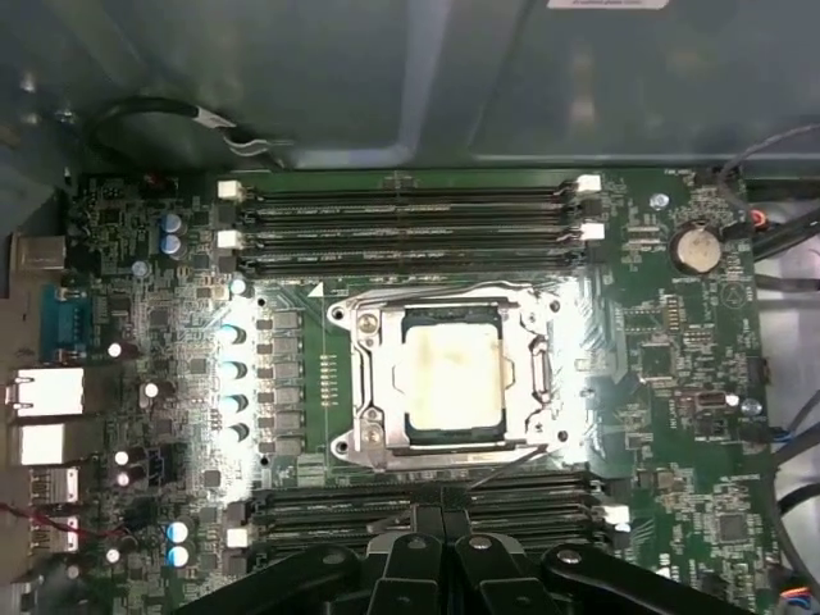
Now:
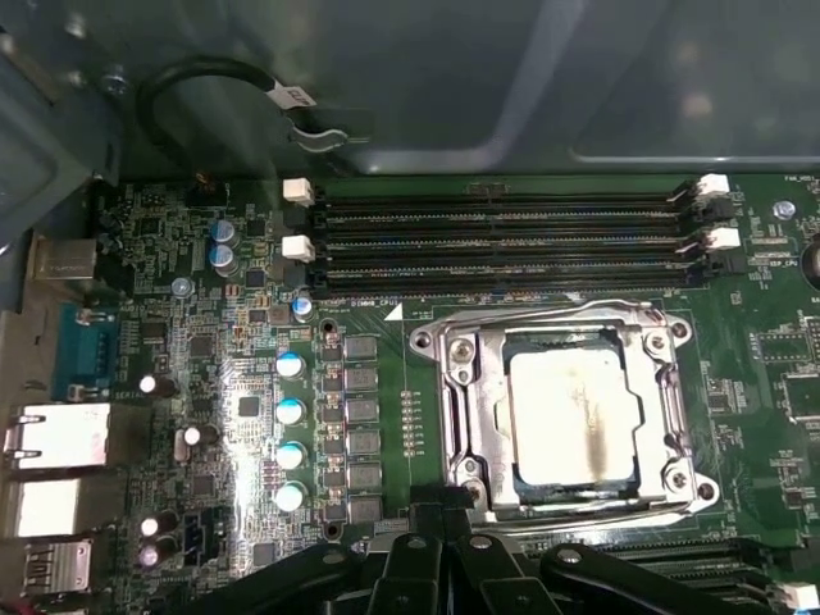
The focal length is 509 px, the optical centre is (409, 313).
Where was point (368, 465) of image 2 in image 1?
[292, 412]
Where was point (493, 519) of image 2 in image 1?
[389, 455]
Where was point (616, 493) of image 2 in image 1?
[488, 437]
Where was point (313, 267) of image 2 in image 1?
[245, 255]
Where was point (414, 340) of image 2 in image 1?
[331, 313]
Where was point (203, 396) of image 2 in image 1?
[161, 358]
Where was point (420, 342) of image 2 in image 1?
[336, 315]
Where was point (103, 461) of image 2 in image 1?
[80, 411]
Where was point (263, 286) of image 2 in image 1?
[208, 268]
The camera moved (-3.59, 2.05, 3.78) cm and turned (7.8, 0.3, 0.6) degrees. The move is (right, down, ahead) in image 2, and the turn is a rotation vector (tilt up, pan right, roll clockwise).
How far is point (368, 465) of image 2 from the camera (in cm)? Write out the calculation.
Same point in image 1: (292, 412)
Lens distortion: small
Corrected for the turn = (292, 412) rotated by (-7.8, -0.3, -0.6) degrees = (286, 488)
Parallax in x = 286 − 368 = -82 px
Pixels from centre = 286 − 409 = -123 px
Depth = (focal length × move right − pixels from centre × move ahead) / parallax = (509 × (-3.59) − (-123) × 3.78) / (-82) = (-1827.31 − (-464.94)) / (-82) = -1362.37 / (-82) = 16.6 cm
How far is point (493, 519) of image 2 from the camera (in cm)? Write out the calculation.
Same point in image 1: (389, 455)
Lens distortion: small
Corrected for the turn = (389, 455) rotated by (-7.8, -0.3, -0.6) degrees = (387, 533)
Parallax in x = 387 − 493 = -106 px
Pixels from centre = 387 − 409 = -22 px
Depth = (focal length × move right − pixels from centre × move ahead) / parallax = (509 × (-3.59) − (-22) × 3.78) / (-106) = (-1827.31 − (-83.16)) / (-106) = -1744.15 / (-106) = 16.5 cm
